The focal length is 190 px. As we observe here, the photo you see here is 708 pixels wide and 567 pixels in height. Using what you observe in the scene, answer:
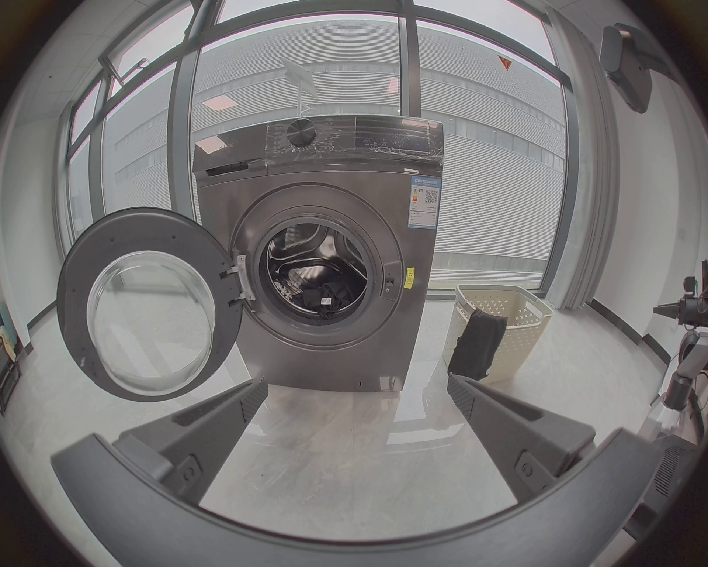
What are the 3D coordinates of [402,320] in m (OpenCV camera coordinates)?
(0.133, 0.101, 0.503)

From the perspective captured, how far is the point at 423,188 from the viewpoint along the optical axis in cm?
36.2

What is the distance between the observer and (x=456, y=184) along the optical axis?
40.78 inches

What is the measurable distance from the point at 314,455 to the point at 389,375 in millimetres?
348

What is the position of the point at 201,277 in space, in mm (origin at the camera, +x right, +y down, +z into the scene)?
(-332, -13, 351)

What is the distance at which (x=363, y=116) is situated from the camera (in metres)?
0.307

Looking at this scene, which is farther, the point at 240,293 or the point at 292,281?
the point at 292,281

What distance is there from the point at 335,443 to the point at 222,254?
617 mm

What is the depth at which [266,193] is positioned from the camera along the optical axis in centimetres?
37.5

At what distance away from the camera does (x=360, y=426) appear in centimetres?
53.9

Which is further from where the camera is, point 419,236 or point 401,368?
point 401,368

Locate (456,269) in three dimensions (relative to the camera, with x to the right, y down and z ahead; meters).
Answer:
(0.738, -0.101, 1.278)

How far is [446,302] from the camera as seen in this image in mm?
1268

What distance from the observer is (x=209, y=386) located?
611 mm

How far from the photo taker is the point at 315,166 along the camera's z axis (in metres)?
0.348

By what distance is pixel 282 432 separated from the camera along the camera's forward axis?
0.501 meters

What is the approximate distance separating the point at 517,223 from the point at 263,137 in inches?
64.59

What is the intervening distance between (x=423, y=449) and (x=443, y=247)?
1.135 m

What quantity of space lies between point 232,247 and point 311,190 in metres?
0.251

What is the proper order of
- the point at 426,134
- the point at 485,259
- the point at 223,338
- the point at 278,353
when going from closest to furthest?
the point at 426,134, the point at 223,338, the point at 278,353, the point at 485,259

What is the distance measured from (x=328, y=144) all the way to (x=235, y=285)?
0.384m

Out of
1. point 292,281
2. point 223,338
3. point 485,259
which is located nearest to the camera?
point 223,338
